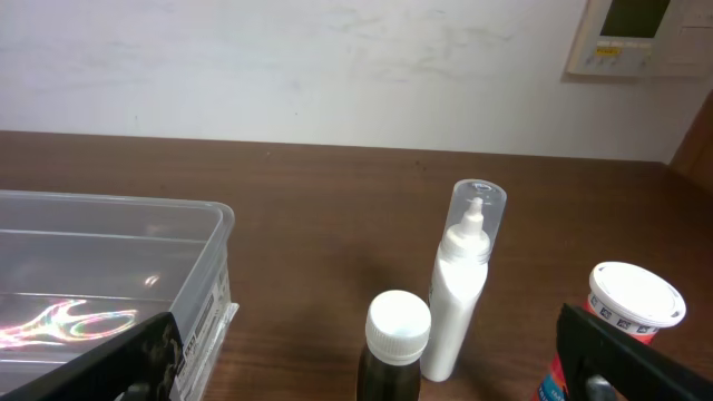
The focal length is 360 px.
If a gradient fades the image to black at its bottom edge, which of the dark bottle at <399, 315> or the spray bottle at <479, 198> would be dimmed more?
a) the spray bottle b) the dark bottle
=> b
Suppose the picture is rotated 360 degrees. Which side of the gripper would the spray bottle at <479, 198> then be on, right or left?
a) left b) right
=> b
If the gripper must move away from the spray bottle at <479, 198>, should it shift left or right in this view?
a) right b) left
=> b
